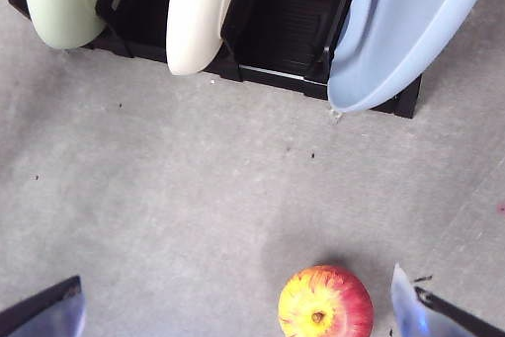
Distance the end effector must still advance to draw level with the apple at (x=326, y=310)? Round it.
6 in.
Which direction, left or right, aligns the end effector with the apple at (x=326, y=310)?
Right.
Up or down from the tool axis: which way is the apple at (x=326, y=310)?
Down.
